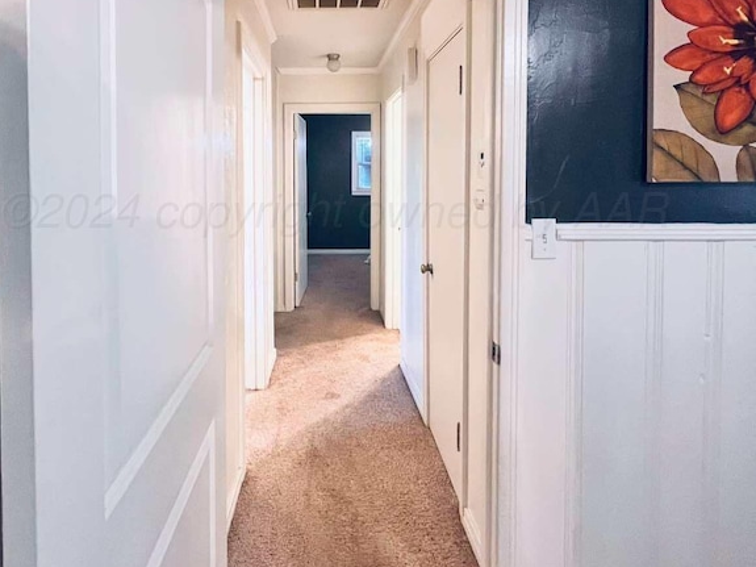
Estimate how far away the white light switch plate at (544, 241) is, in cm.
144.2
